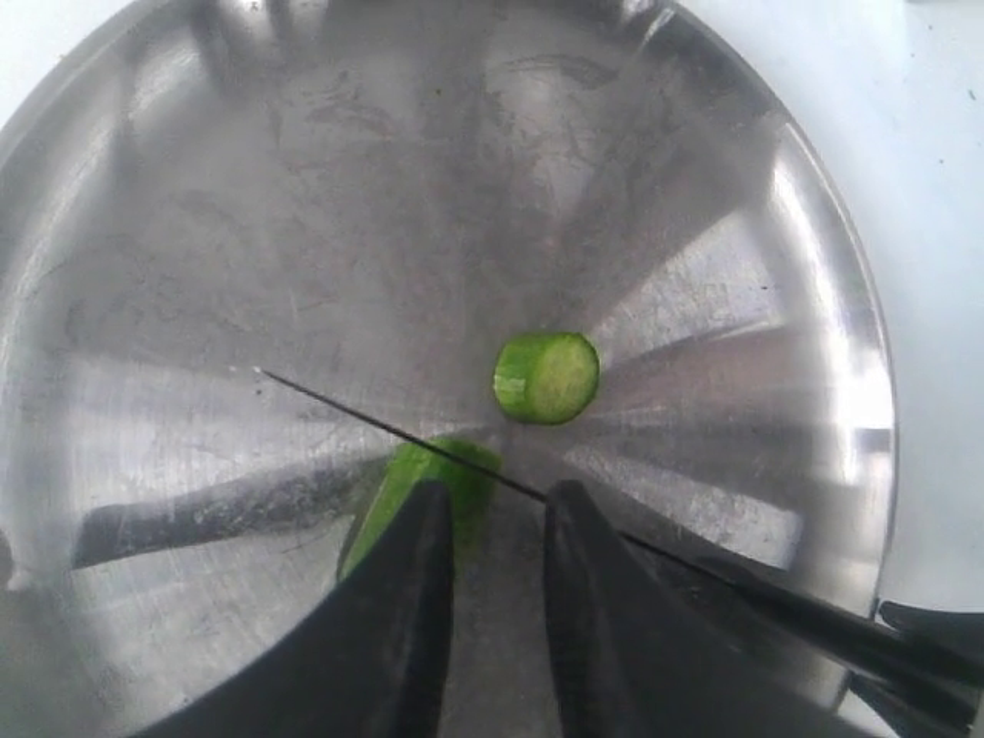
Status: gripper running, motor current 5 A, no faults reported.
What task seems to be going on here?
Cutting a vegetable
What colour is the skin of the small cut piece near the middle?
The skin of the small cut piece is green.
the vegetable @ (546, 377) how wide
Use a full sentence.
Edge to edge, the vegetable @ (546, 377) spans 1.0 in.
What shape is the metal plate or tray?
Round
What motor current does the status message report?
5 A
